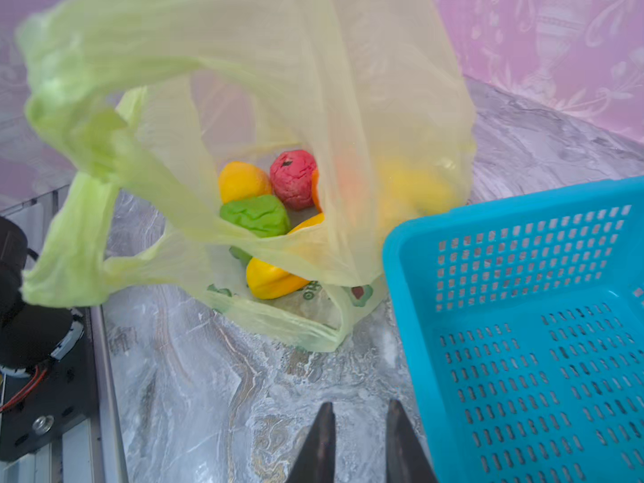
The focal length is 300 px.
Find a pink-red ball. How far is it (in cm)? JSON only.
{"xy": [294, 179], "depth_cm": 37.6}
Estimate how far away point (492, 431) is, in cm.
23.5
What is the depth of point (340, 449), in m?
0.239
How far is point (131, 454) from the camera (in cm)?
25.1
